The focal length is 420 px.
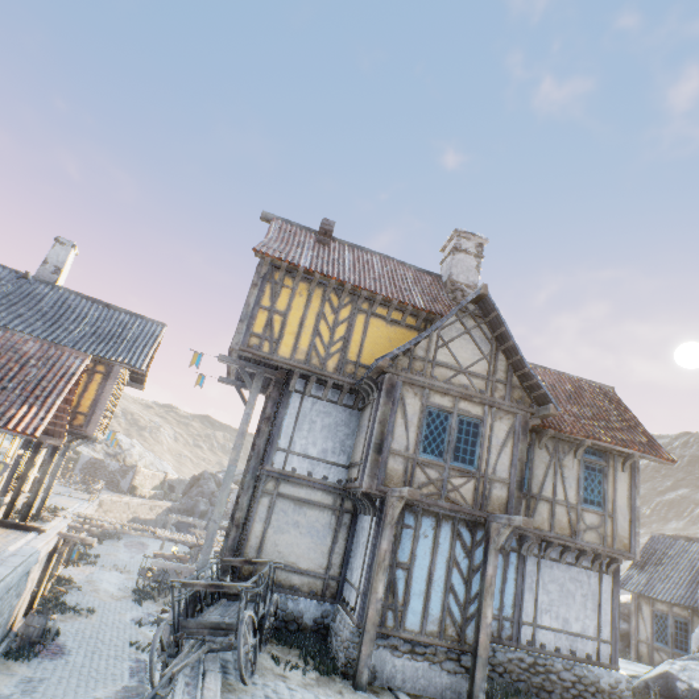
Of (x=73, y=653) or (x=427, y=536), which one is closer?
(x=427, y=536)

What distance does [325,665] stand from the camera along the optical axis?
925cm

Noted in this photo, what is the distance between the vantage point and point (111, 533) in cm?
3675

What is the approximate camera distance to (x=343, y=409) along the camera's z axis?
12948 mm

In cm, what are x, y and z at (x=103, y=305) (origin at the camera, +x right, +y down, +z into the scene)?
(-1166, -207, 1974)

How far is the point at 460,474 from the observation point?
1067 centimetres

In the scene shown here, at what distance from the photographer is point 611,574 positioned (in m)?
12.4

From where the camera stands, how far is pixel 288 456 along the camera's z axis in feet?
39.4

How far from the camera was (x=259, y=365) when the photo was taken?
12.8 m

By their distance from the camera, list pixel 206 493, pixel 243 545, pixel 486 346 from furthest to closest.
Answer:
pixel 206 493 → pixel 486 346 → pixel 243 545

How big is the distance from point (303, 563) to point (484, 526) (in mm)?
4921

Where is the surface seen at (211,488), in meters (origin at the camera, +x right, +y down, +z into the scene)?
(-17.36, 17.55, 51.74)

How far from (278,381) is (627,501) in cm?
1104

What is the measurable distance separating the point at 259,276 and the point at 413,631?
33.6 feet

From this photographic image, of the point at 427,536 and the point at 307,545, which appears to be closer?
the point at 427,536

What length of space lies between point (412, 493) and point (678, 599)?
17608mm

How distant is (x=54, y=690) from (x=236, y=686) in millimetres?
7602

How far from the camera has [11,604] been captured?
11.7 meters

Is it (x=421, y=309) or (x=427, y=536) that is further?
(x=421, y=309)

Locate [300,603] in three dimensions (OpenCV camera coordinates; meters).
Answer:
(-1.31, 6.72, 10.80)

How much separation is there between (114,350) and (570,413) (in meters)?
17.8

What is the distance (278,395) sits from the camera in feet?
41.6

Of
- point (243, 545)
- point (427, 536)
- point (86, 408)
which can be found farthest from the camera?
point (86, 408)
